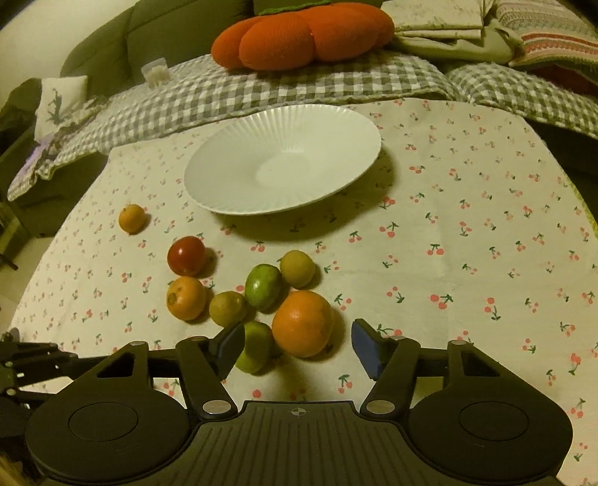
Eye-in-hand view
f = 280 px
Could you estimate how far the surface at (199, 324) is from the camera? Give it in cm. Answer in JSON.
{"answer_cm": 20.8}
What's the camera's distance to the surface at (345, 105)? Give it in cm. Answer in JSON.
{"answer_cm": 37.4}
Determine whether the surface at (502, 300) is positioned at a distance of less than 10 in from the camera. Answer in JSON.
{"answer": true}
